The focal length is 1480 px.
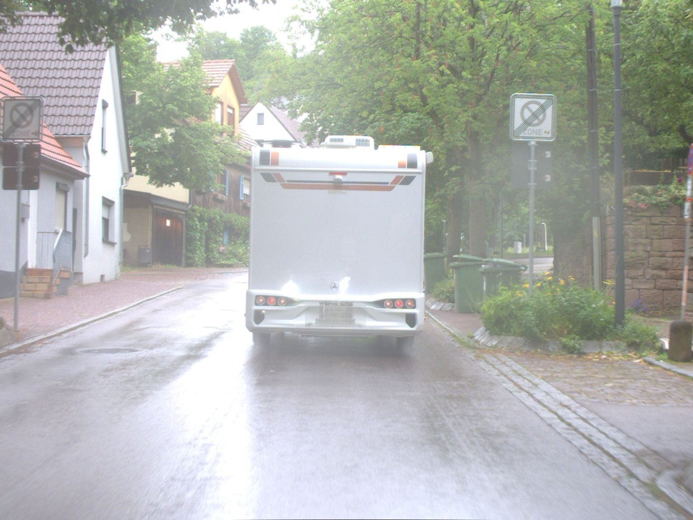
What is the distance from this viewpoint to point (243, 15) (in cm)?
1778

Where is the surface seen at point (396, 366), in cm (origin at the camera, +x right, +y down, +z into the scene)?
(61, 128, 1791)

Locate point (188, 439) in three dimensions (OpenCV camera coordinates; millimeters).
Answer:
(-1169, 1317, 10984)

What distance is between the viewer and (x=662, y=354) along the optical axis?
19.2 metres

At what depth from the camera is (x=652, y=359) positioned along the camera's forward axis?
61.5 feet

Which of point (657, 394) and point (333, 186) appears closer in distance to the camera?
point (657, 394)

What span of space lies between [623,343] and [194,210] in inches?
1728

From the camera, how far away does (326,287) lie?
18.2 meters

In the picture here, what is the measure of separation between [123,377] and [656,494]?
7978 millimetres

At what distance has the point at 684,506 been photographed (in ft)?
27.4

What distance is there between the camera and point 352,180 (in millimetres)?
18128

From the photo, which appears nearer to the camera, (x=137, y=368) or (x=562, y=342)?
(x=137, y=368)

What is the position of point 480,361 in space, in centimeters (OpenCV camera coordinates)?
(166, 125, 1840)

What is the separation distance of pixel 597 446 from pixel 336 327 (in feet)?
24.2

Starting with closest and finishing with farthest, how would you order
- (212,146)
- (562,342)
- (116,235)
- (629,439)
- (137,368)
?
(629,439)
(137,368)
(562,342)
(116,235)
(212,146)

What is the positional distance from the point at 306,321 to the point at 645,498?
9.64 m

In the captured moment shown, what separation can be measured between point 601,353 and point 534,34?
41.7 ft

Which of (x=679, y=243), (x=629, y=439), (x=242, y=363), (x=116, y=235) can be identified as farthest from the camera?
(x=116, y=235)

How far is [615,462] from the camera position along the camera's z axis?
399 inches

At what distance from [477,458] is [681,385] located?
632cm

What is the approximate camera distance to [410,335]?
18182 millimetres

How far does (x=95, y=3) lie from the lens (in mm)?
18079

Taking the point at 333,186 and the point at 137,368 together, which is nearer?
the point at 137,368
